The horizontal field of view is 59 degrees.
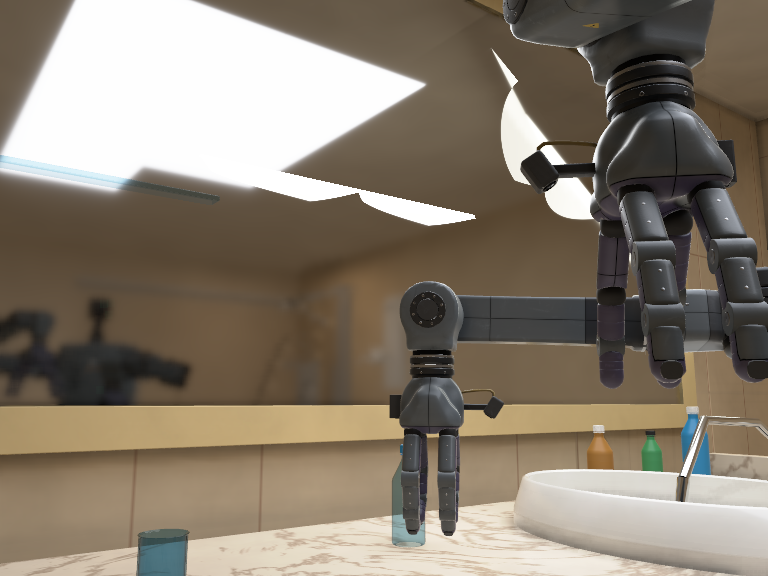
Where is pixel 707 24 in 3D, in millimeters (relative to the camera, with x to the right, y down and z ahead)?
(228, -186, 474)

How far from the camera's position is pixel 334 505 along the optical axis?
173.6 centimetres

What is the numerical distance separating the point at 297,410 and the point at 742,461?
1701 mm

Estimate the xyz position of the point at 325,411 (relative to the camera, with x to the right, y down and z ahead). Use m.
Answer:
(-0.148, 0.311, 1.695)

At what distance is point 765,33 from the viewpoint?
266.4cm

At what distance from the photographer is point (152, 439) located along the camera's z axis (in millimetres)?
1435

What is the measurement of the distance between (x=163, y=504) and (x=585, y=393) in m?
1.461

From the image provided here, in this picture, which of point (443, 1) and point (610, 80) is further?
point (443, 1)

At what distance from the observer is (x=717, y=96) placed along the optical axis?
3.214 metres

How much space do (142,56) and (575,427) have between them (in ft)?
5.624

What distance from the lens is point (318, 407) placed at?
1684mm

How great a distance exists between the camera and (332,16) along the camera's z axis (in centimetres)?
189.3

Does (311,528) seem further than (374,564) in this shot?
Yes

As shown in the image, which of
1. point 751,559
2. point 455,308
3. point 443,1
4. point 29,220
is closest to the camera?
point 455,308

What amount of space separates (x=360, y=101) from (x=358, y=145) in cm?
13.3

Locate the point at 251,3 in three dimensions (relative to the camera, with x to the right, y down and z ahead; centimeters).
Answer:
(-34.3, -73.7, 174.2)

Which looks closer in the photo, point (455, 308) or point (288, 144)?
point (455, 308)

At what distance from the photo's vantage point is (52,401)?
1.343 metres

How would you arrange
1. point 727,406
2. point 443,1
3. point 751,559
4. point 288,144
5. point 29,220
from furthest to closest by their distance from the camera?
point 727,406, point 443,1, point 288,144, point 29,220, point 751,559

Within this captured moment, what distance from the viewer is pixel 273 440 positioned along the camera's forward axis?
160.0 cm

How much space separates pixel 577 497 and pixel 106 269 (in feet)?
3.534

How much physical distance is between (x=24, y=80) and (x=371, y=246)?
91.0 centimetres

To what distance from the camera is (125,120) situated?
4.940ft
